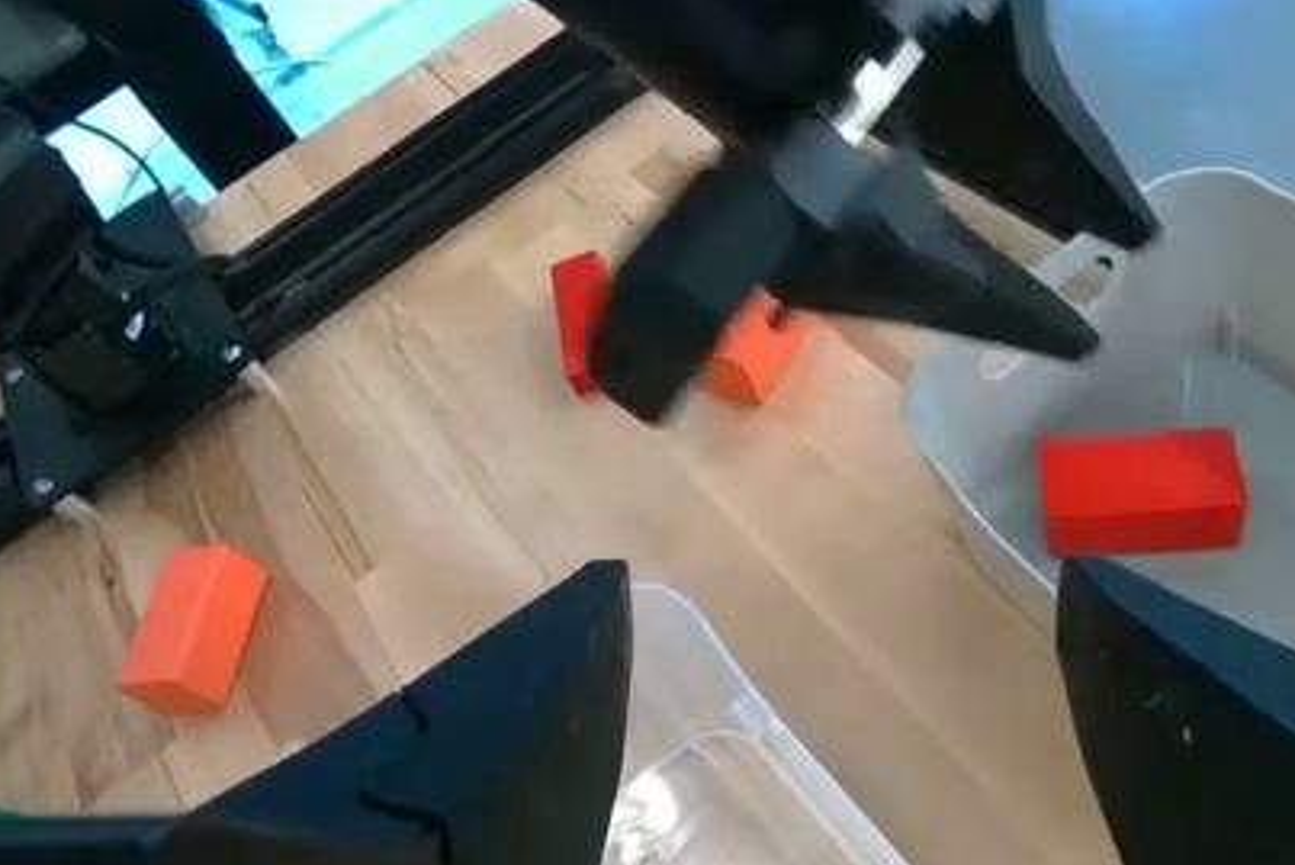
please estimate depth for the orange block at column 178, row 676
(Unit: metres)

0.395 metres

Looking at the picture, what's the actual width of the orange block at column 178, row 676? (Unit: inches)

1.6 inches

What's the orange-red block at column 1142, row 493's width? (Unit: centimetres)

3.8 centimetres

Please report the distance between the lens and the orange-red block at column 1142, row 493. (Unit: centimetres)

32.4 centimetres

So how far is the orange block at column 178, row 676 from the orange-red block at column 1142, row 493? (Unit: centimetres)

35.6 centimetres

